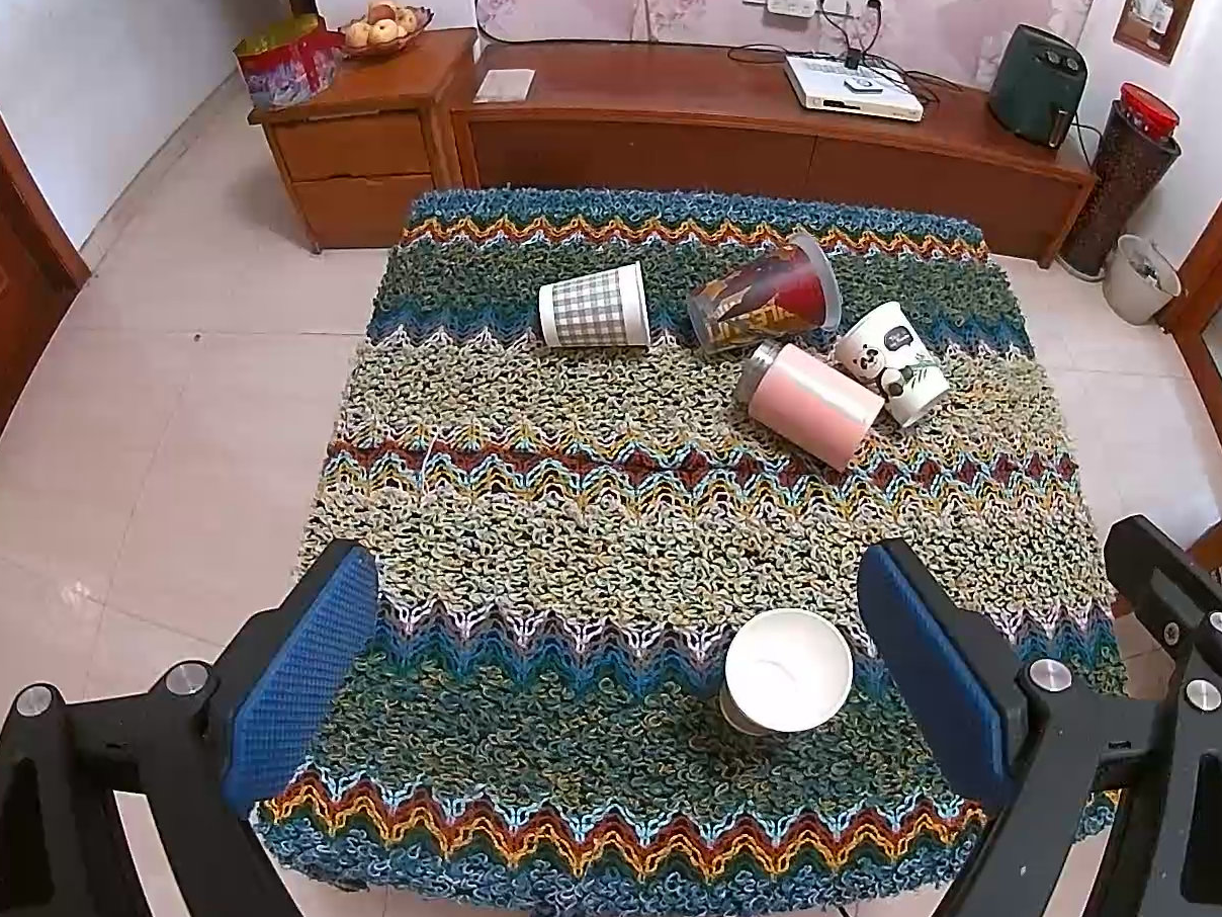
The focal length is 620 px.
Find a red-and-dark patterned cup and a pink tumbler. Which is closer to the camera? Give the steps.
Red-and-dark patterned cup: at (764, 295), depth ≈ 48.6 cm
Pink tumbler: at (812, 403), depth ≈ 43.3 cm
Comparison: 43.3 < 48.6
Answer: pink tumbler
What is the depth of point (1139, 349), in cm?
138.1
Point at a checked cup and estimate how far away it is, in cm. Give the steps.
Location: (595, 306)
Edge pixels: (539, 318), (646, 304)
Apparent size = √((646 − 539)² + (318 − 304)²) = 108 px
Actual size ≈ 8.6 cm
Depth = focal length × actual size / apparent size = 620 × 8.6 / 108 = 49.4 cm
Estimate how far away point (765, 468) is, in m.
0.457
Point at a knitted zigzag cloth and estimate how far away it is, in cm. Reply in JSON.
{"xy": [568, 506], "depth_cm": 44.6}
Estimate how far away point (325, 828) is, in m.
0.300
